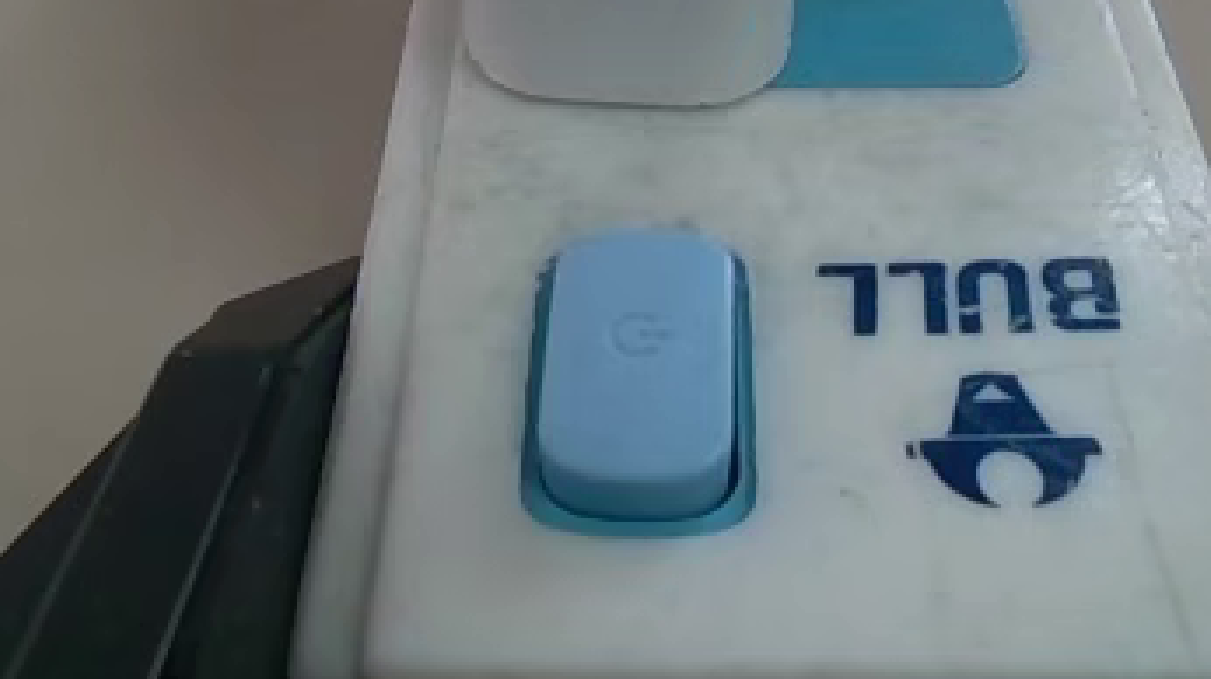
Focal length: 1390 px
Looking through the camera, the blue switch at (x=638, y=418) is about 8 cm away.
